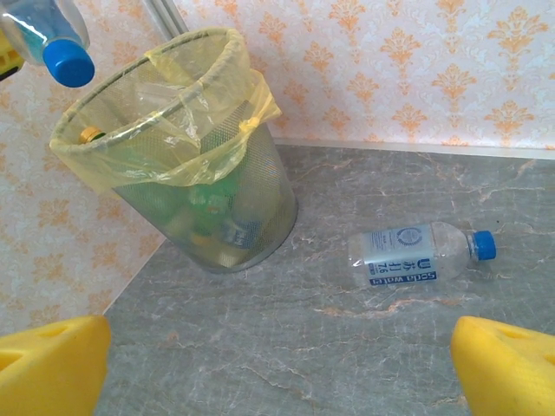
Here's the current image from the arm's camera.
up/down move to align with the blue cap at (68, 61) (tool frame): up 6.0 cm
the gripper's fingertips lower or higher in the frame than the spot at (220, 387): higher
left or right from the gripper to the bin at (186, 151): left
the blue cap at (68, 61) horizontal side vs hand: left
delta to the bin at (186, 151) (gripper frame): left 10.0 cm / down 3.2 cm / forward 27.4 cm
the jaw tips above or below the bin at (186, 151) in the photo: below
